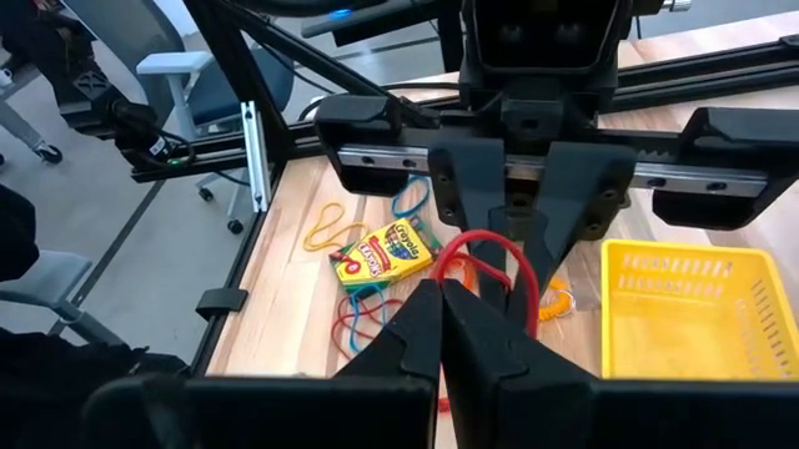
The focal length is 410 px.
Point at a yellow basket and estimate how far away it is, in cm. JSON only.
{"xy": [697, 317], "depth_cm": 33.4}
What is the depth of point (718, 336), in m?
0.321
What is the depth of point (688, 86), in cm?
51.4
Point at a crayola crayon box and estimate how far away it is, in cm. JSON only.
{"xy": [397, 250], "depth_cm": 44.7}
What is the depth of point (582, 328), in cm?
35.3
